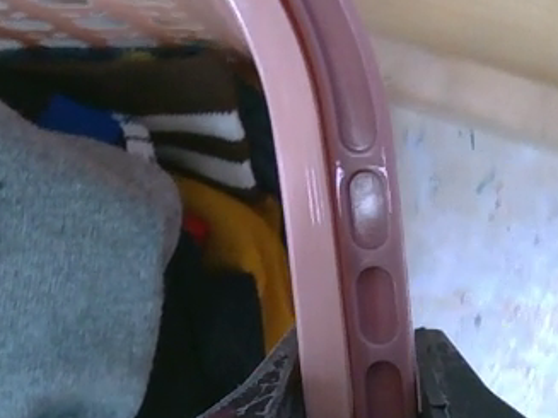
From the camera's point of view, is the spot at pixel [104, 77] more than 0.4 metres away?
No
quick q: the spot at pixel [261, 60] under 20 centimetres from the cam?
Yes
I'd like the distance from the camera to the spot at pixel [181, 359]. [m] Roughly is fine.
0.21 metres
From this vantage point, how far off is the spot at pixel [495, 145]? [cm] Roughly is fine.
27 centimetres
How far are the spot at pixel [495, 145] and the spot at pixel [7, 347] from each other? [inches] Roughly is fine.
7 inches
